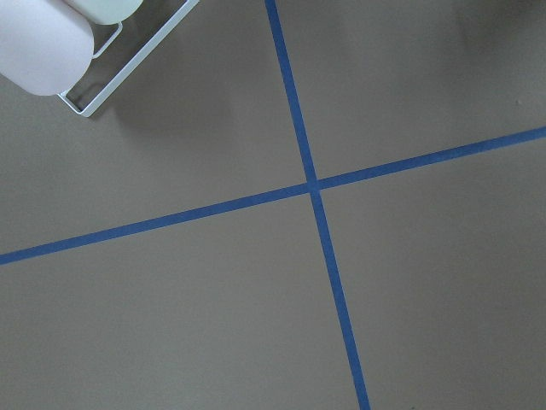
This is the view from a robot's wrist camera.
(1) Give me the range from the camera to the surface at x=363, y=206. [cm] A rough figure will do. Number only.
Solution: 38
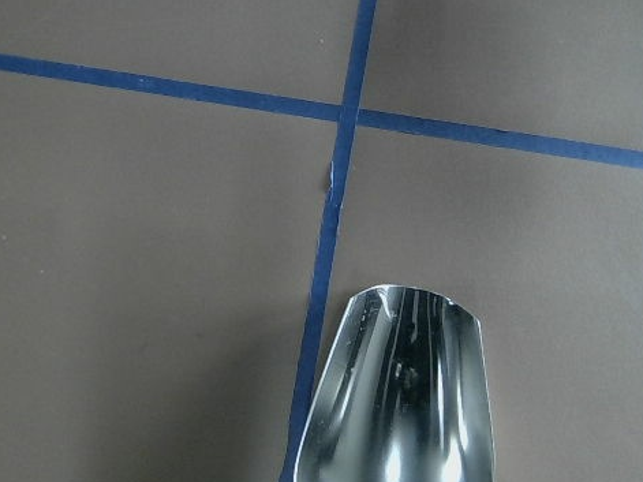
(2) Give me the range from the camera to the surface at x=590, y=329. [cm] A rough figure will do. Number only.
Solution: 35
